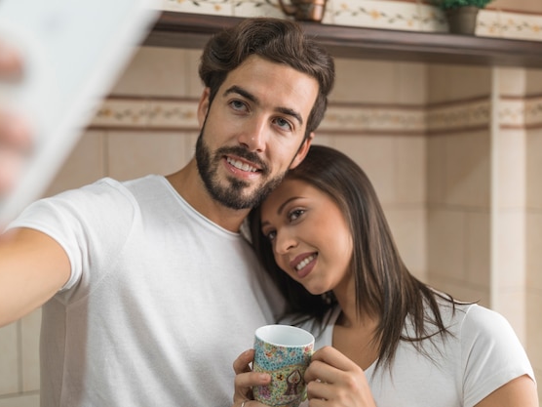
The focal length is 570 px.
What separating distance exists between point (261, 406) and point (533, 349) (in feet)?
4.29

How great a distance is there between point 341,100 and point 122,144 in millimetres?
763

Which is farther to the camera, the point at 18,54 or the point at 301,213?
the point at 301,213

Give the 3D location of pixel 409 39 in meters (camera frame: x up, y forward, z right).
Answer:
(0.43, 1.51, 0.37)

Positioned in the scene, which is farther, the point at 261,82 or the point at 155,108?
the point at 155,108

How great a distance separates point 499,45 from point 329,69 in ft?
2.06

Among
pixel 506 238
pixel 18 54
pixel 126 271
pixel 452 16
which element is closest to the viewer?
pixel 18 54

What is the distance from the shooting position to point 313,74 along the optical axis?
1.19 meters

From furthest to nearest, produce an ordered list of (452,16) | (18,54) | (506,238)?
(506,238) > (452,16) > (18,54)

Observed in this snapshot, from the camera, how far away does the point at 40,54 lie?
30cm

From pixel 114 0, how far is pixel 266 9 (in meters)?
1.22

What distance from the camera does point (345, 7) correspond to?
1547 mm

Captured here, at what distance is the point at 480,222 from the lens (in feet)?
6.43

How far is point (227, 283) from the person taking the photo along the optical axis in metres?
1.21

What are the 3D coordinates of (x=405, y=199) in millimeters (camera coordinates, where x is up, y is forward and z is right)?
(14, 2138, 499)

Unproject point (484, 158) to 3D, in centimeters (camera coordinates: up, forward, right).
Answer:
(15, 193, 72)

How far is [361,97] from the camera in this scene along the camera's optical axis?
2020 millimetres

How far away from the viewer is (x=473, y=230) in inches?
78.4

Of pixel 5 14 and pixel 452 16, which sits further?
pixel 452 16

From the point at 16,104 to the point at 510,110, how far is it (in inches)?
73.2

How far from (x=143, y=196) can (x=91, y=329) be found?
0.90 feet

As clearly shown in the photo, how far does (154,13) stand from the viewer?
1258mm

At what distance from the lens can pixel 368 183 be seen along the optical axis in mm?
1275
